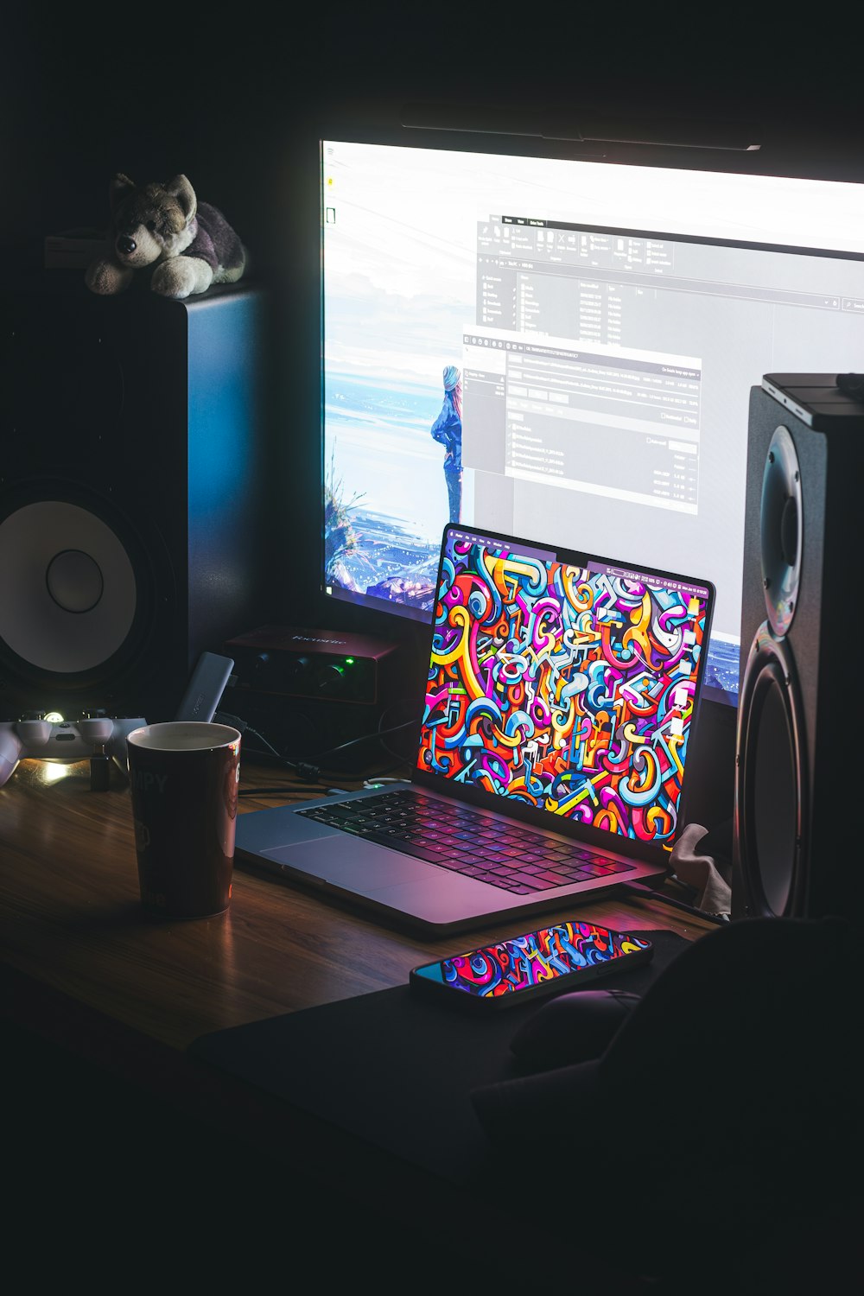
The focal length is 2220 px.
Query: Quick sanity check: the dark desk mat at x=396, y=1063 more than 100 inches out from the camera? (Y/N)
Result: N
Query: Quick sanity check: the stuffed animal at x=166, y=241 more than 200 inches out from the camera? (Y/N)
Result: N
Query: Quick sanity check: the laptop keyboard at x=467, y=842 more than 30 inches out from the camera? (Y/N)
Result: Y
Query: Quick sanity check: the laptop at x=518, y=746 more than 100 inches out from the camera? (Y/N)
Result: N
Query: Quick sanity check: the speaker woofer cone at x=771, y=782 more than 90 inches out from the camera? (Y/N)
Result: N
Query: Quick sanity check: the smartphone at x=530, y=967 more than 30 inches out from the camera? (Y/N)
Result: Y
